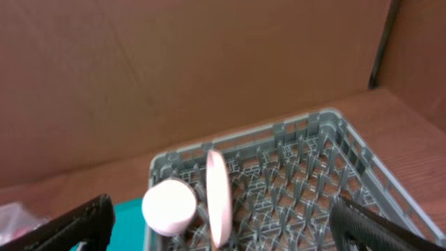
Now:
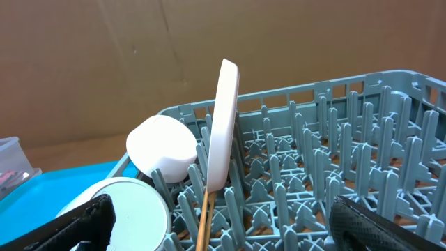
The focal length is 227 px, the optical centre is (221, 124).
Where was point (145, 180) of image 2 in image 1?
[165, 237]
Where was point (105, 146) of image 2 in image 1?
[97, 179]
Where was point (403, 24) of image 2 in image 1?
[335, 58]
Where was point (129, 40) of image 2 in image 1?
[99, 93]
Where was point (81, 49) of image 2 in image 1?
[48, 106]
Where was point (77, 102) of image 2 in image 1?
[54, 147]
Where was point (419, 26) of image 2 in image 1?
[346, 58]
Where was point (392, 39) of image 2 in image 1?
[327, 68]
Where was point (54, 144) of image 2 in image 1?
[39, 182]
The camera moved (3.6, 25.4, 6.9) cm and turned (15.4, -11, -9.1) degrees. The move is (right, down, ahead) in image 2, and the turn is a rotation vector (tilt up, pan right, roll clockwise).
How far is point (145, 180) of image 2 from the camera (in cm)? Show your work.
In image 1: (165, 237)
Lens distortion: small
Corrected for the turn = (165, 237) rotated by (-15.4, 11, 9.1) degrees = (179, 311)
Shift in y = 311 - 180 = 131 px
Pixels from centre = 311 - 124 = 187 px
Depth = (focal length * move down - pixels from centre * move ahead) / shift = (227 * 25.4 - 187 * 6.9) / 131 = (5765.8 - 1290.3) / 131 = 4475.5 / 131 = 34.2 cm
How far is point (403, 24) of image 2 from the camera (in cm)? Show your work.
In image 1: (335, 58)
Lens distortion: small
Corrected for the turn = (335, 58) rotated by (-15.4, 11, 9.1) degrees = (396, 140)
Shift in y = 140 - 24 = 116 px
Pixels from centre = 140 - 124 = 16 px
Depth = (focal length * move down - pixels from centre * move ahead) / shift = (227 * 25.4 - 16 * 6.9) / 116 = (5765.8 - 110.4) / 116 = 5655.4 / 116 = 48.8 cm
